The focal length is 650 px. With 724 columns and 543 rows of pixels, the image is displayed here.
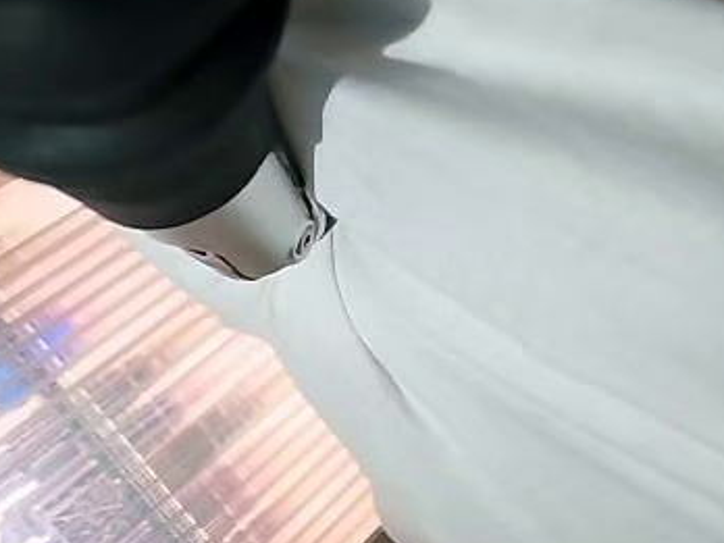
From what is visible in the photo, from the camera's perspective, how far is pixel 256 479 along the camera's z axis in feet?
4.021

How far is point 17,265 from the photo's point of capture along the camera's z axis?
106.3 centimetres

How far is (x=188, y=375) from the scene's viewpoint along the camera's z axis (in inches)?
46.45

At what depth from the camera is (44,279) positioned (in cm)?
107.9

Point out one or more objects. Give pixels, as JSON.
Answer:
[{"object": "white cloth", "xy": [660, 346]}]

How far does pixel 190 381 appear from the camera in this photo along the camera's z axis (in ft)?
3.871

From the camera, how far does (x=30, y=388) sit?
1074 millimetres

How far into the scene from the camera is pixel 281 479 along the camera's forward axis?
4.084 ft

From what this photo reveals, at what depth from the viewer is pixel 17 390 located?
3.497 ft
